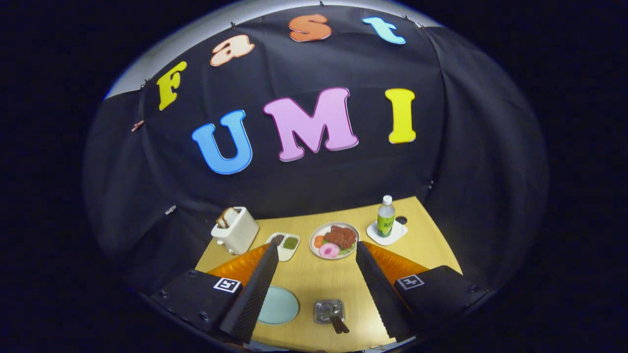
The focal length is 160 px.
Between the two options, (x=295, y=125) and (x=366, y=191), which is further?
(x=366, y=191)

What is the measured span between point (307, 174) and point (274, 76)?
0.533 m

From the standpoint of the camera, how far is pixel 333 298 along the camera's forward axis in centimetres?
37.0

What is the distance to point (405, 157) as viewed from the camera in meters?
0.716

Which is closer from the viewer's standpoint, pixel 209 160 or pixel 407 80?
pixel 407 80

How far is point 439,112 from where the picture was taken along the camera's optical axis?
578mm

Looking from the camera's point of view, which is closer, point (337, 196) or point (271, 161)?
point (271, 161)

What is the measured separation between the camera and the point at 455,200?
0.664 meters

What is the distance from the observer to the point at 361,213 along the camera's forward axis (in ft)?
2.439

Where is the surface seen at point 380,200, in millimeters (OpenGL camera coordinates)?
(355, -115, -852)

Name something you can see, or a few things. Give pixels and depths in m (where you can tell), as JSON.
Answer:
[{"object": "green bottle", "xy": [386, 217], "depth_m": 0.482}, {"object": "small sauce dish", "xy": [285, 243], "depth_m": 0.638}, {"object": "white coaster", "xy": [400, 235], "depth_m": 0.532}, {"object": "yellow table", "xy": [431, 245], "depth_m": 0.445}, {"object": "shiny wire cutlery holder", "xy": [327, 310]}, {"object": "white toaster", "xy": [236, 229], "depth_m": 0.601}]

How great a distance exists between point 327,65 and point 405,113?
16.50 inches

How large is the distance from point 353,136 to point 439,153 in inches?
21.40

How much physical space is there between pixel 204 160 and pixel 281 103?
1.670 feet

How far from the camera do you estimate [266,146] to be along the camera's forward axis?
2.177 feet

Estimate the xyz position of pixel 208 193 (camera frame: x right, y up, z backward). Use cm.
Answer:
(-64.2, -7.4, -79.0)

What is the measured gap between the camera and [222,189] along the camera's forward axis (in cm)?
77.5

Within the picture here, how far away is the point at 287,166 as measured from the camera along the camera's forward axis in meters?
0.723
